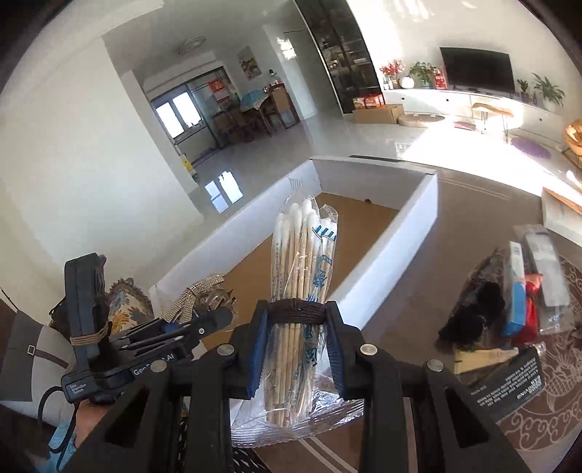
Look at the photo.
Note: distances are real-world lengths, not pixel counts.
How far is it from pixel <259, 273> over to pixel <157, 244>? Roughly is fine.
Approx. 182 centimetres

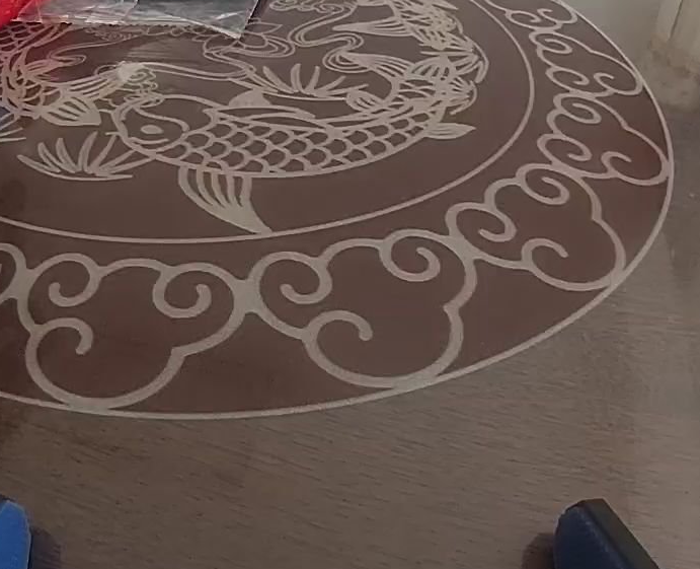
How far is it from pixel <447, 232> over to pixel <573, 183>? Roughly is fine.
Approx. 5 centimetres

